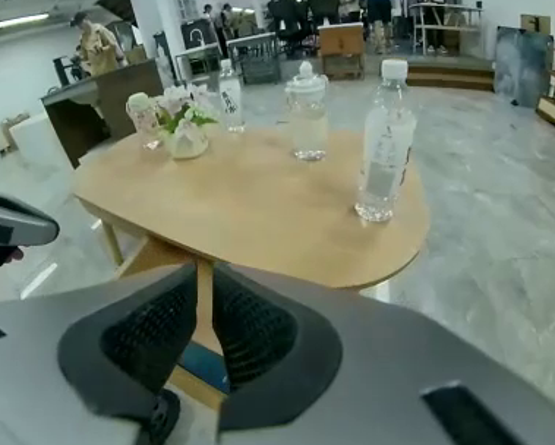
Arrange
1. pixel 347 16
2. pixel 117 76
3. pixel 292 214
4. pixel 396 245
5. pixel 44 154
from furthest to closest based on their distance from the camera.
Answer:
pixel 347 16 → pixel 44 154 → pixel 117 76 → pixel 292 214 → pixel 396 245

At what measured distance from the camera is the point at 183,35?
273.9 cm

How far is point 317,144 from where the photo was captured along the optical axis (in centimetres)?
47.1

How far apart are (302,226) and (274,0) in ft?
13.124

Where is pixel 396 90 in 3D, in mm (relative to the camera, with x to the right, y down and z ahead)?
(149, -142, 232)

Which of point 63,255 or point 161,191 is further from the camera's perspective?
point 63,255

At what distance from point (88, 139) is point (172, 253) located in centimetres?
159.9

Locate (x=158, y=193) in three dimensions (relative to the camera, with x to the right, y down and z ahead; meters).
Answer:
(-0.252, -0.053, 0.431)

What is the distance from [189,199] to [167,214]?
2.11 inches

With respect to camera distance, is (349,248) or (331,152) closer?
(349,248)

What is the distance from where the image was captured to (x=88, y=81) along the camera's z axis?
0.629 m

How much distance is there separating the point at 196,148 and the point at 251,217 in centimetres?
28.4

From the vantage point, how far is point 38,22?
1.581m

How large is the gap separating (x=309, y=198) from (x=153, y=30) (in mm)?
4791

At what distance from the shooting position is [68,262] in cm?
80.7

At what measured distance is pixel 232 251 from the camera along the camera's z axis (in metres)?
0.328

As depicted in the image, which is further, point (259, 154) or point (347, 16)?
point (347, 16)

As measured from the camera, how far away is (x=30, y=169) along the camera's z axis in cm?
163.8

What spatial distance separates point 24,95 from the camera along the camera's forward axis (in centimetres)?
216.0

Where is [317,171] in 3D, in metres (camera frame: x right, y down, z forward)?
(0.083, -0.099, 0.459)

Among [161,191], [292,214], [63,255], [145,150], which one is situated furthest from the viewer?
[63,255]

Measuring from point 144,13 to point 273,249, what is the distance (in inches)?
196.39

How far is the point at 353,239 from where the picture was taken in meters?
0.334
